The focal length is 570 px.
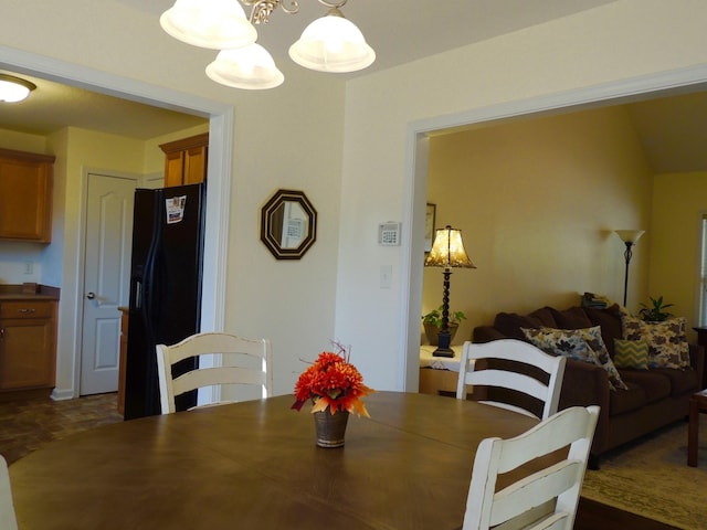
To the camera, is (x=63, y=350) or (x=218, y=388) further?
(x=63, y=350)

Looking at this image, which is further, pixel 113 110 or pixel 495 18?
pixel 113 110

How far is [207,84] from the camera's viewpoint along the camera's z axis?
3.04 meters

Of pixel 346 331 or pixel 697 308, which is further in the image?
pixel 697 308

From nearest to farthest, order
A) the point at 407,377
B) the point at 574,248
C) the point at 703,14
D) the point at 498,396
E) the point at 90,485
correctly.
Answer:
the point at 90,485 < the point at 703,14 < the point at 407,377 < the point at 498,396 < the point at 574,248

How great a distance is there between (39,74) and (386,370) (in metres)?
2.35

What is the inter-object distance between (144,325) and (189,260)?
2.11ft

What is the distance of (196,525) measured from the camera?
1.04 m

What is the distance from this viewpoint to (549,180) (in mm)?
5414

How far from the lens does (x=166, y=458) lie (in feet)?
4.54

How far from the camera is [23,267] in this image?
17.4 feet

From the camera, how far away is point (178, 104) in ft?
9.61

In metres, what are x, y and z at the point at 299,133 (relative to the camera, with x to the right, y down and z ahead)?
(-0.33, -0.81, 3.49)

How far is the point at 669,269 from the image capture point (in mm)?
6945

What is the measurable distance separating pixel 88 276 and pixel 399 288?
319 centimetres

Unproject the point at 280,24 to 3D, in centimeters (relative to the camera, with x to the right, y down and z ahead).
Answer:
(-37, -121, 284)

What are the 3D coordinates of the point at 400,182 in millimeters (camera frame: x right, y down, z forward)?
(280, -491, 3375)

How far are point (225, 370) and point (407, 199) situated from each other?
1.64 m

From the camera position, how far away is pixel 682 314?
6727 mm

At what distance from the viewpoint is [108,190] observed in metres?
5.22

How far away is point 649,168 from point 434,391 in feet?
16.8

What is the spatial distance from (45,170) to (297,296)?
3.13 meters

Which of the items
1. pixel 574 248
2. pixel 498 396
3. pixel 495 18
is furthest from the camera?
pixel 574 248
